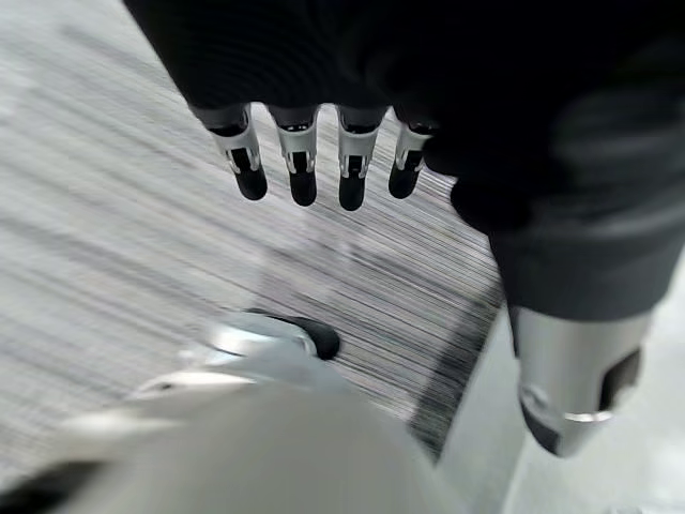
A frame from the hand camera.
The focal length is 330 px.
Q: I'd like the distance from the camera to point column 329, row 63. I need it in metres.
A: 0.067 metres.
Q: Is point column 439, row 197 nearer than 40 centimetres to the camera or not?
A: No.
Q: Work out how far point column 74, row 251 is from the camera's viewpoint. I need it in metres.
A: 0.584 metres.
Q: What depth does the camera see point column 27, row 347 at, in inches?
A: 22.3 inches.
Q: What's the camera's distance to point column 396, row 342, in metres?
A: 0.675 metres.
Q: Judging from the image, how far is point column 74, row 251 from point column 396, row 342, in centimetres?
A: 61.1 centimetres.
